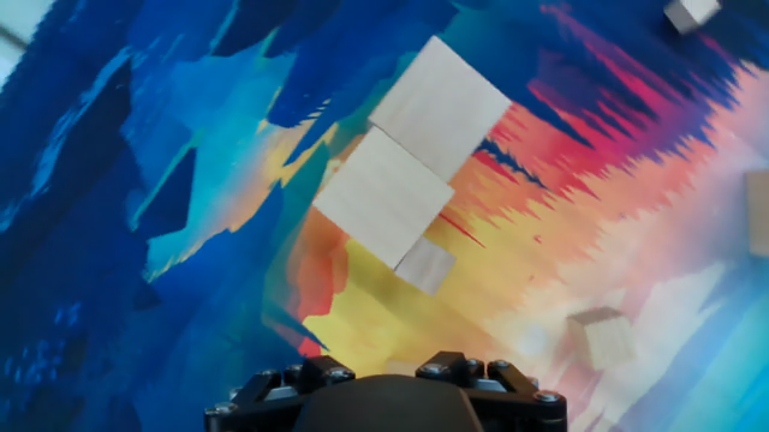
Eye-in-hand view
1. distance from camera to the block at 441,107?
12.4 in
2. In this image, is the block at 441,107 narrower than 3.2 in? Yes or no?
Yes
